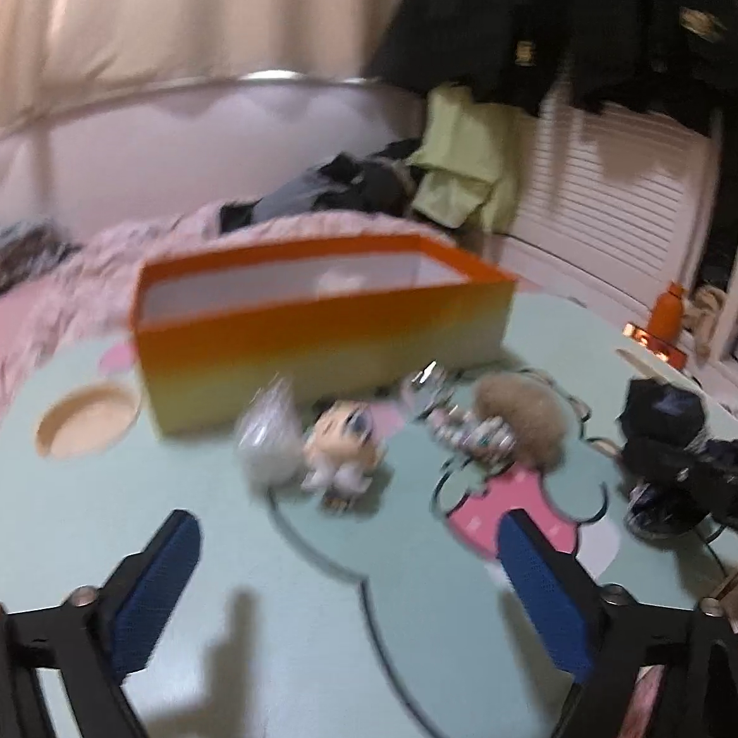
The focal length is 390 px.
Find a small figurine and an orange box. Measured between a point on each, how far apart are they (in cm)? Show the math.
Small figurine: pixel (343, 453), depth ≈ 15.2 cm
Orange box: pixel (343, 315), depth ≈ 19.6 cm
Difference across the image ≈ 6.5 cm
Depth difference = 19.6 - 15.2 = 4.4 cm
Straight-line distance = √(difference across the image² + depth difference²) = √(6.5² + 4.4²) = 7.8 cm
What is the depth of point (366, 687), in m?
0.10
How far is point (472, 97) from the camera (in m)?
0.78
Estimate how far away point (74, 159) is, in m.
0.88
